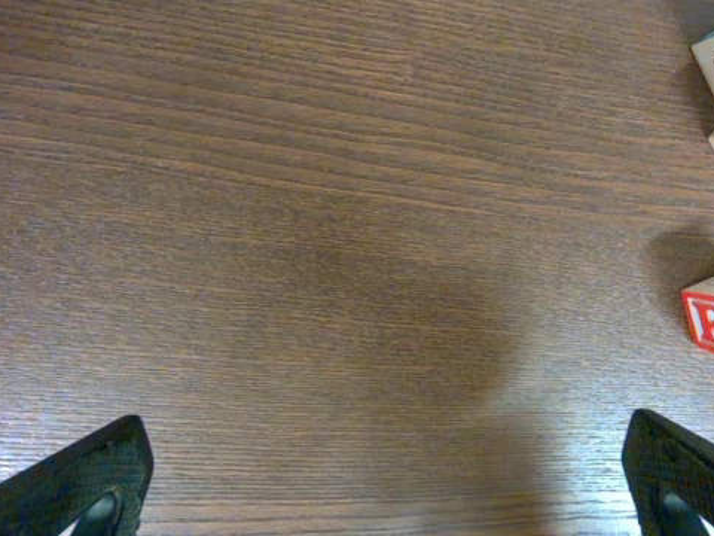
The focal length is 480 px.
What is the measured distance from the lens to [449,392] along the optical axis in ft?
0.705

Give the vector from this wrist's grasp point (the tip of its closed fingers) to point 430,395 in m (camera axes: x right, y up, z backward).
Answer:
(0.027, -0.023, -0.119)

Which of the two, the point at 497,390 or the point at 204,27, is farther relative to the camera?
the point at 497,390

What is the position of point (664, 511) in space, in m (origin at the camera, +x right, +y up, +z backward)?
(0.053, -0.042, -0.078)

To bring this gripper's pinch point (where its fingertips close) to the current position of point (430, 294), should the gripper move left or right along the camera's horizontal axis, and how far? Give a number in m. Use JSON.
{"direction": "right", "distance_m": 0.027}

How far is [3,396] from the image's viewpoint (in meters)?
0.203

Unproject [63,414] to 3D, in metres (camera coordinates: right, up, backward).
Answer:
(-0.120, -0.060, -0.205)

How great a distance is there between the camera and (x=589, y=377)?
219 mm

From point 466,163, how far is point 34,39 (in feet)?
0.573

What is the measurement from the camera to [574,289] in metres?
0.214

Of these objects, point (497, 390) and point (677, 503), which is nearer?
point (677, 503)

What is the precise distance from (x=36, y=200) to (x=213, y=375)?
9.7 centimetres

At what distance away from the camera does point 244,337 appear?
20.7cm

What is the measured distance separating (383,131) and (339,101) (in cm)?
2.1

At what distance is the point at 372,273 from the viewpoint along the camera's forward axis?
0.207 metres

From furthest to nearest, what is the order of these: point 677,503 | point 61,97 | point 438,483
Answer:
point 438,483
point 61,97
point 677,503

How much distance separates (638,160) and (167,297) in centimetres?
21.4

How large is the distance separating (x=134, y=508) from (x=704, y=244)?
247 millimetres

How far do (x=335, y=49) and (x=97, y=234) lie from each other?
0.121 m

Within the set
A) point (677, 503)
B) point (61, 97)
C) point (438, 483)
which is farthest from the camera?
point (438, 483)

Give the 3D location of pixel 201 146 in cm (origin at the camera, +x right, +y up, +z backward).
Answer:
(-6.2, 4.9, -19.8)

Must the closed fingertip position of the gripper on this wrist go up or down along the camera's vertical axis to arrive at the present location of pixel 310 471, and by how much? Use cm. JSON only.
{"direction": "down", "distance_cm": 5.6}

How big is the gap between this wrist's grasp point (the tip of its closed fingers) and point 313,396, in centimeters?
12.0

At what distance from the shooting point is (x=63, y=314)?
0.201 m

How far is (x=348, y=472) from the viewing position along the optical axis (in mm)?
215

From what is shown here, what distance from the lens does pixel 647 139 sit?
209 mm
